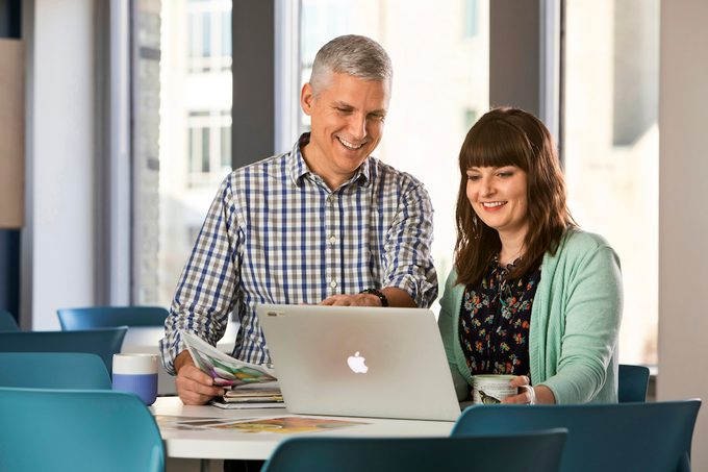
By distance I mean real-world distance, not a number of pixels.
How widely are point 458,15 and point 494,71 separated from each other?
407mm

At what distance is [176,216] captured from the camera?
20.5ft

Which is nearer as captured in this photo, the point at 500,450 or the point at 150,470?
the point at 500,450

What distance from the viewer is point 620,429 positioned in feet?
5.79

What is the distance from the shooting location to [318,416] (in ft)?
7.40

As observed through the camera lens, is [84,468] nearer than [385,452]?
No

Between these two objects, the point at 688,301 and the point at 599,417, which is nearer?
the point at 599,417

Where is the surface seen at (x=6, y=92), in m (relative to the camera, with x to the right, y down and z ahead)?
(-1.89, -0.78, 5.93)

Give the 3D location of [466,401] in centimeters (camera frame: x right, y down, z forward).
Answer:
(26, 39, 254)

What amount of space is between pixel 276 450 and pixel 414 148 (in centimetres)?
404

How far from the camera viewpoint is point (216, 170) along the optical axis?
603 cm

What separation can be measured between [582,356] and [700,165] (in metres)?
1.98

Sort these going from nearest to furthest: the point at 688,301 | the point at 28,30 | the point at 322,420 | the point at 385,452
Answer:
the point at 385,452
the point at 322,420
the point at 688,301
the point at 28,30

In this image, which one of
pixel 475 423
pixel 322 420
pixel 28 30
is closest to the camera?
pixel 475 423

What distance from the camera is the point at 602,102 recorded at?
15.7ft

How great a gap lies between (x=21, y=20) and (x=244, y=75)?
1.39 m

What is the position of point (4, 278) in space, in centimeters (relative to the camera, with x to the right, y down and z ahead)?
(-198, 24, 617)

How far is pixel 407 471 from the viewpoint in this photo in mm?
1443

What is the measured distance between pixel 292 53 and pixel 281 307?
3.80m

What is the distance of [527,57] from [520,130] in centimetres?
242

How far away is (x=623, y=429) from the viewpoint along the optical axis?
5.79ft

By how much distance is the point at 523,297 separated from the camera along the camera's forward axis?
8.45 feet

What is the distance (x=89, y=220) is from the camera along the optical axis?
21.3ft
